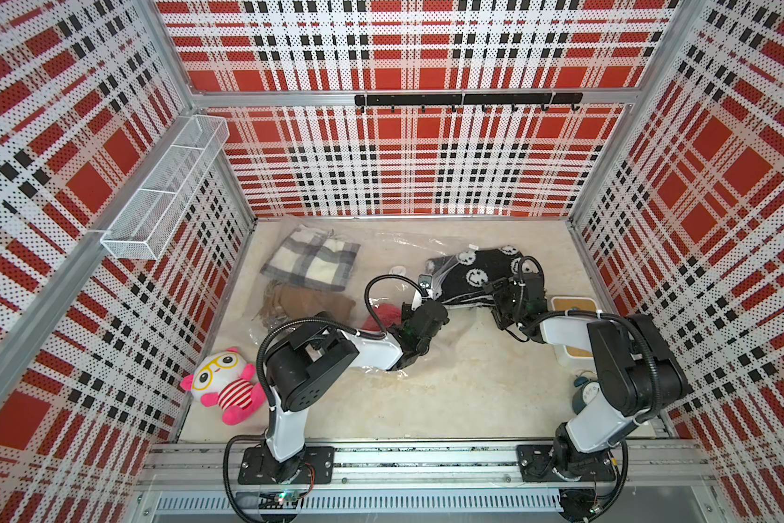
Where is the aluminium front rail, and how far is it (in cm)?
(644, 465), 76.5 cm
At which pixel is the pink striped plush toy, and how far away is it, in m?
(223, 379), 0.790 m
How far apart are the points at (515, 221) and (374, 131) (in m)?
0.61
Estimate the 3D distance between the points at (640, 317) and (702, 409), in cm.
46.4
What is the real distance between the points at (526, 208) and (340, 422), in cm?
94.0
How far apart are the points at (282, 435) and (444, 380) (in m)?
0.43
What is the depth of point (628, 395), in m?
0.47
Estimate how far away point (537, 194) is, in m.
1.21
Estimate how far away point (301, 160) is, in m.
1.09
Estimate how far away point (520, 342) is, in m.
0.82
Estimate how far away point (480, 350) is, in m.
0.93
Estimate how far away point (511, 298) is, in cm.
86.9
